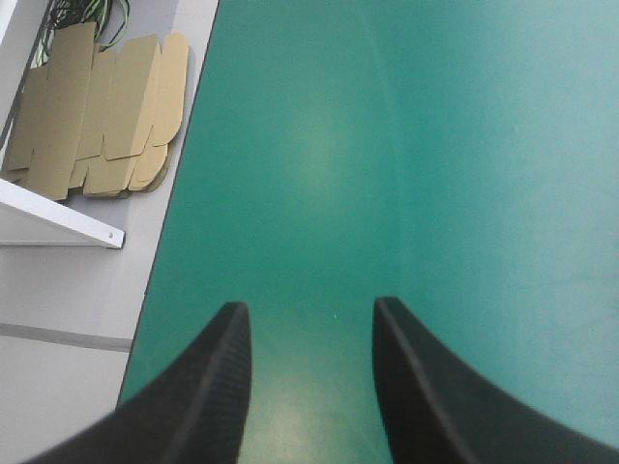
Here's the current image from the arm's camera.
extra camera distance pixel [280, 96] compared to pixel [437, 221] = 3 inches
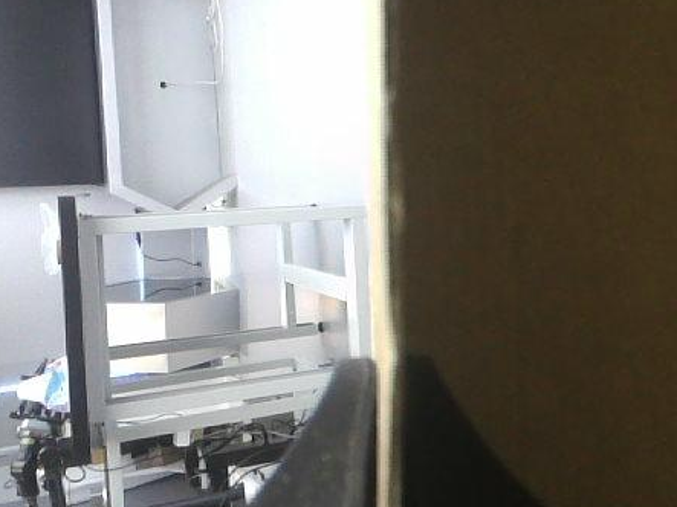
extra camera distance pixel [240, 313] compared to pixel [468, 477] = 162 inches
